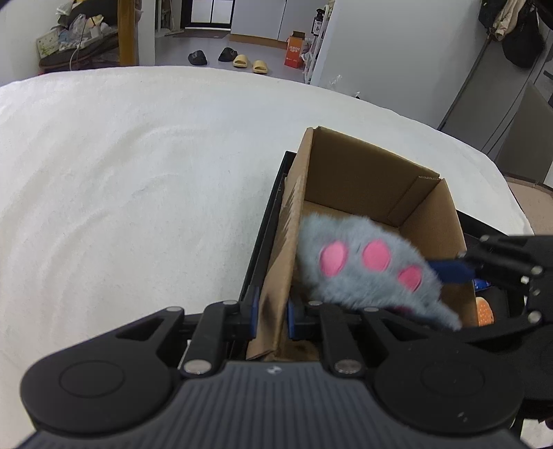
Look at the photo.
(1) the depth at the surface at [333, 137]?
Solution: 228 mm.
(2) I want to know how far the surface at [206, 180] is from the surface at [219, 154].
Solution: 55 mm.
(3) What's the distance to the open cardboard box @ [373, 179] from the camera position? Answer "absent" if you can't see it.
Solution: 254 mm.
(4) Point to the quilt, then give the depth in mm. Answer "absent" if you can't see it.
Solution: absent
